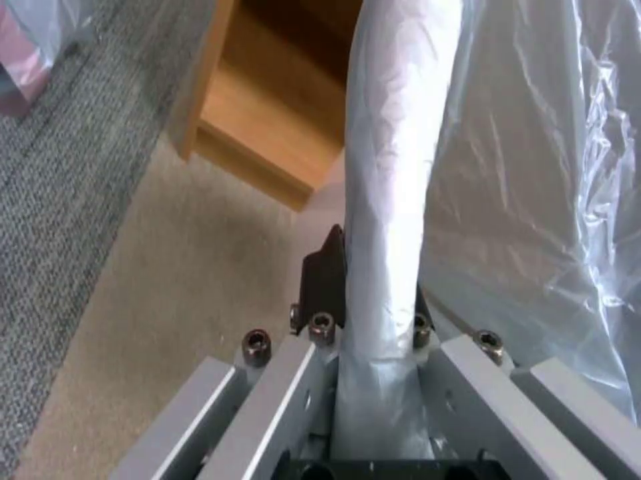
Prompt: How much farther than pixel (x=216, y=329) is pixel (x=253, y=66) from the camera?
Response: 8.0 cm.

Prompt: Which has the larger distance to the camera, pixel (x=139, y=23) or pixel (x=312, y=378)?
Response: Pixel (x=139, y=23).

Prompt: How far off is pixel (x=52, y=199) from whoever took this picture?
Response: 34.9 cm.

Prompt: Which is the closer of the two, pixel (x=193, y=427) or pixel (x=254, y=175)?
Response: Pixel (x=193, y=427).

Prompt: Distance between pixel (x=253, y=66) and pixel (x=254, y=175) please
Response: 12.1 cm.

